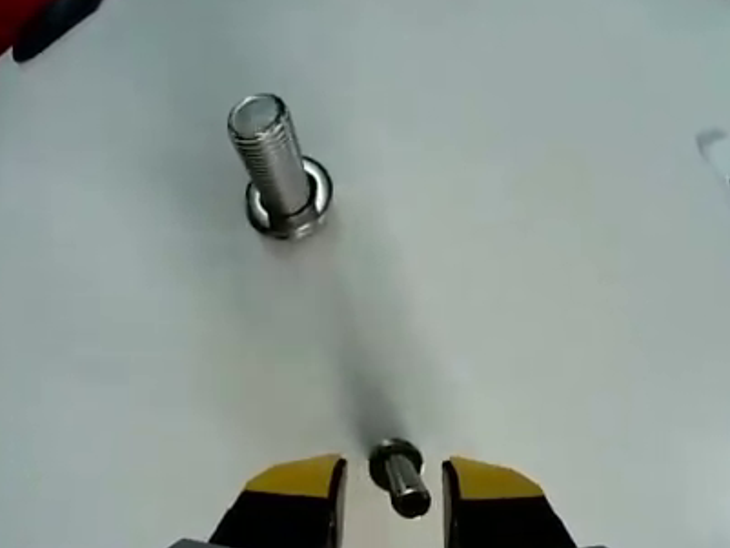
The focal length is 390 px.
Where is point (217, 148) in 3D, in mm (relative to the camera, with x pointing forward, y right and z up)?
(180, -75, 64)

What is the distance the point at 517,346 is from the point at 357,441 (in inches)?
3.03

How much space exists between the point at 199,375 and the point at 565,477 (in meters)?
0.165

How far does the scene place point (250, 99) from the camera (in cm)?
10.5

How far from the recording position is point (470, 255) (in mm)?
163

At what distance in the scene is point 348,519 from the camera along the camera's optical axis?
0.132 meters

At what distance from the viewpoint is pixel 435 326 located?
15.4 centimetres

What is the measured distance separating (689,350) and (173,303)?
0.850ft

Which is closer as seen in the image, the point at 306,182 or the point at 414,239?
the point at 306,182

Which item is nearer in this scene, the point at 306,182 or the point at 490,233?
the point at 306,182

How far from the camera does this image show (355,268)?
16.1cm

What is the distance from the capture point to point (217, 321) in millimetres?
155

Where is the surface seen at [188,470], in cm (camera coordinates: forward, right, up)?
(13.7, -7.6, -8.3)

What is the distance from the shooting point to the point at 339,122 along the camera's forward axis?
18.2cm

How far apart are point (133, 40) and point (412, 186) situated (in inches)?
9.57

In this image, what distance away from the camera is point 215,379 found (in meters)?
0.149

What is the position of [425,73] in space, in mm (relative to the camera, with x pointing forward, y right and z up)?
(193, 32, 112)

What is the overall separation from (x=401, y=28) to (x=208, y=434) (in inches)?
9.61

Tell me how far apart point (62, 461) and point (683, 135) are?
42.8 centimetres

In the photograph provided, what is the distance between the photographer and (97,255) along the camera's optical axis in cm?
16.5
